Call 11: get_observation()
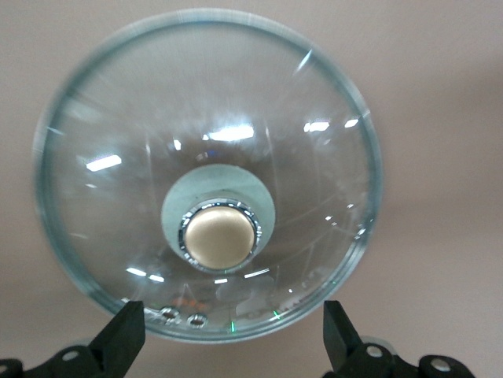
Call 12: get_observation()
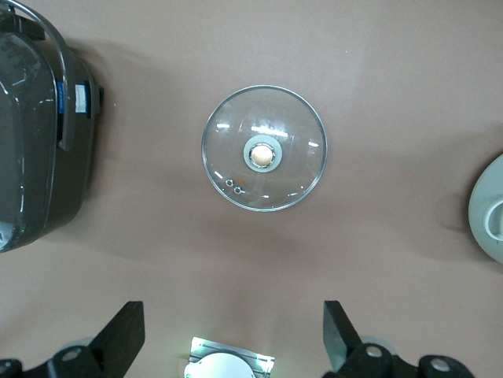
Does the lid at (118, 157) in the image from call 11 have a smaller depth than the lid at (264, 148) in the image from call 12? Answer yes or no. Yes
